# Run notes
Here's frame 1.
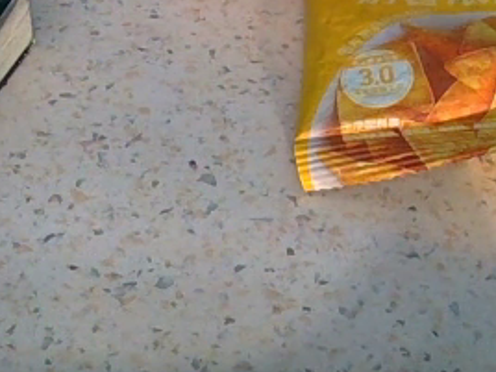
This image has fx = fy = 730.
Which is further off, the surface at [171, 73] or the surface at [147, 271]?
surface at [171, 73]
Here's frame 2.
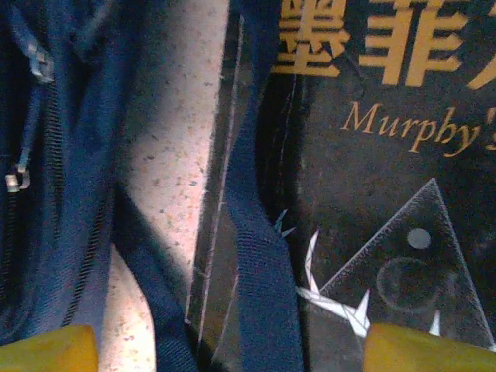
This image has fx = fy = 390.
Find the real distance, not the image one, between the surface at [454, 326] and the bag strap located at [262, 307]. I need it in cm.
5.7
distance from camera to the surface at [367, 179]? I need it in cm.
11.9
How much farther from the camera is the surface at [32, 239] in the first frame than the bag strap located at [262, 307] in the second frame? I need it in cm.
6.2
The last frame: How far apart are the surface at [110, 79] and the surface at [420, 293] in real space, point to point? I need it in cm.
11.8
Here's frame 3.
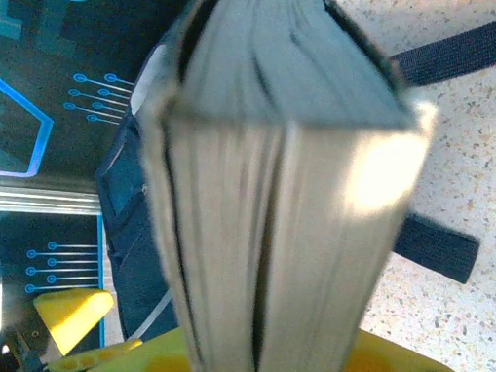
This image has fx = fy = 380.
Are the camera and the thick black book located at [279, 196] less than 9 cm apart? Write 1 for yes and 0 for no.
1
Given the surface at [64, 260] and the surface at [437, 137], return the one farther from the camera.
surface at [64, 260]
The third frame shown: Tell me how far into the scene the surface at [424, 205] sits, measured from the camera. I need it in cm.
23.3
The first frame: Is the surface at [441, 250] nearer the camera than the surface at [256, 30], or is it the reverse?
surface at [441, 250]
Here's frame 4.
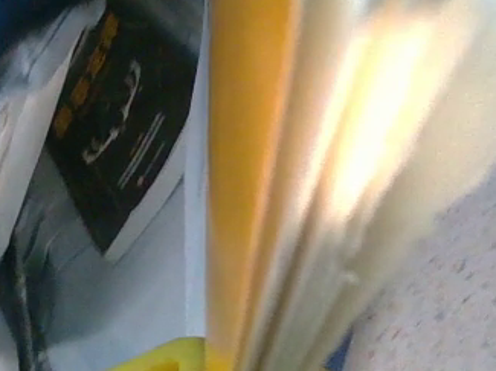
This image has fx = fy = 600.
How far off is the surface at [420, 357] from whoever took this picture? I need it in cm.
28.5
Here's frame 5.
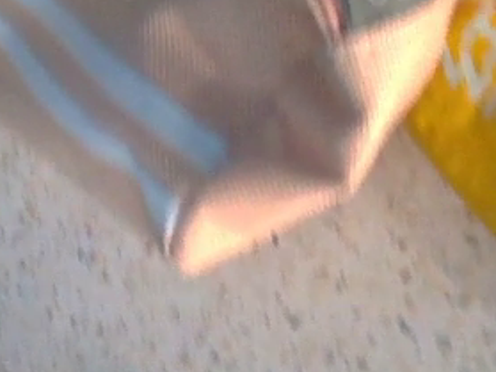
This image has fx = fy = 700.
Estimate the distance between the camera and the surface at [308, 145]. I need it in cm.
11.8
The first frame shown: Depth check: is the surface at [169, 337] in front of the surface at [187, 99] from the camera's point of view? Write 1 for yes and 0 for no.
1
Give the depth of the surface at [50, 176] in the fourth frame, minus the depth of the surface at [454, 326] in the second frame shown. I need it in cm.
35.7
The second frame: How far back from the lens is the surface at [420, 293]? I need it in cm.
11.4
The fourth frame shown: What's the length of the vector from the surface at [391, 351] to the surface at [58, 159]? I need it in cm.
29.4
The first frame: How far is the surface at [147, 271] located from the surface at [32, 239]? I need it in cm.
3.2
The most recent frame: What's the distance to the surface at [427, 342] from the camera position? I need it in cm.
16.5
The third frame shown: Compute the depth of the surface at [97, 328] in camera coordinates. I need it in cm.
82.5
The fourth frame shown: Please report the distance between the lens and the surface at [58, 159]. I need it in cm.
46.6
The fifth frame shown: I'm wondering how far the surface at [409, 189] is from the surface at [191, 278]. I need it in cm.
6.5
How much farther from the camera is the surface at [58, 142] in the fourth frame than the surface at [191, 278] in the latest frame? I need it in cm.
28.0
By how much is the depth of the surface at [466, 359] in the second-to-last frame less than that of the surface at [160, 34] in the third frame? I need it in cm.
24.9
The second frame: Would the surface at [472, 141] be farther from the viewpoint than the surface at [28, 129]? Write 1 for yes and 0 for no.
0
